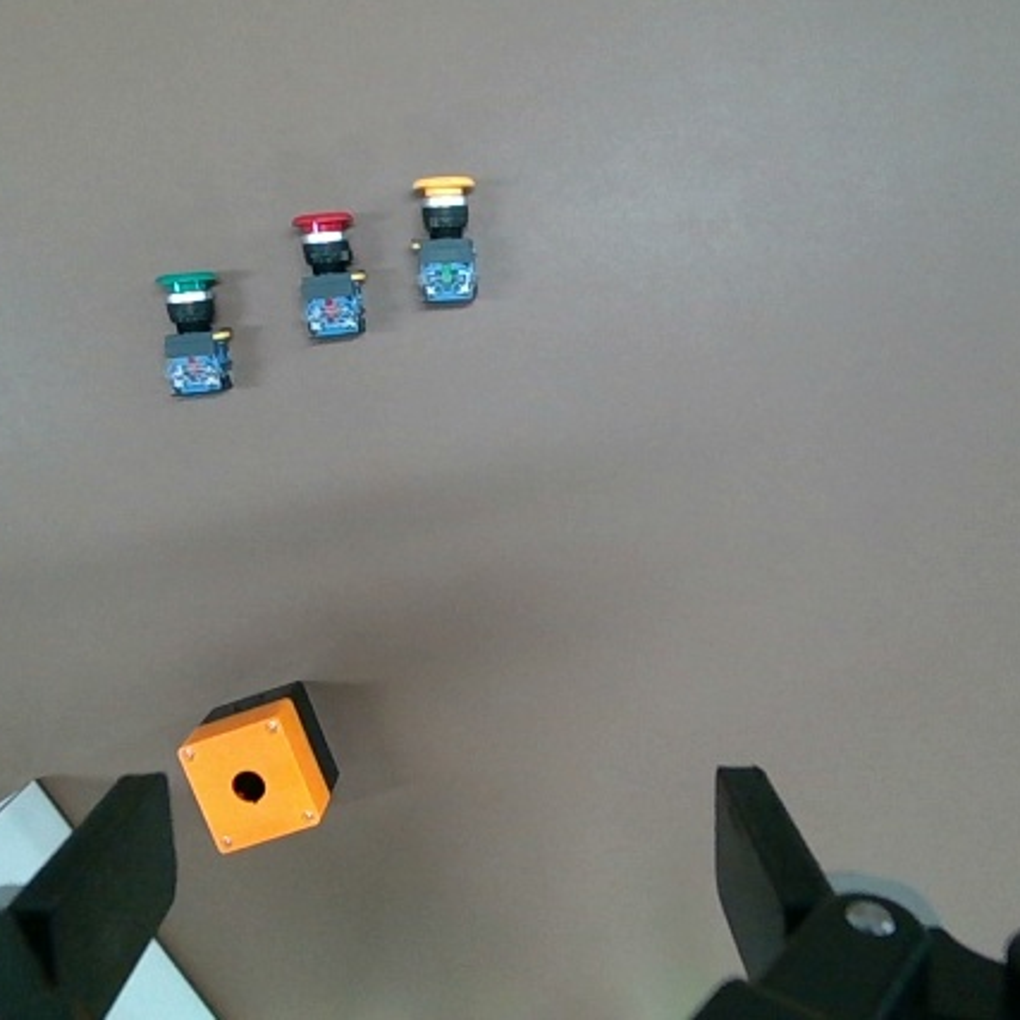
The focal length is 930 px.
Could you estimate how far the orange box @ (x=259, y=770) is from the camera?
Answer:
approx. 59.8 centimeters
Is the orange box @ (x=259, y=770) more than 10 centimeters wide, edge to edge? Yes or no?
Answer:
no
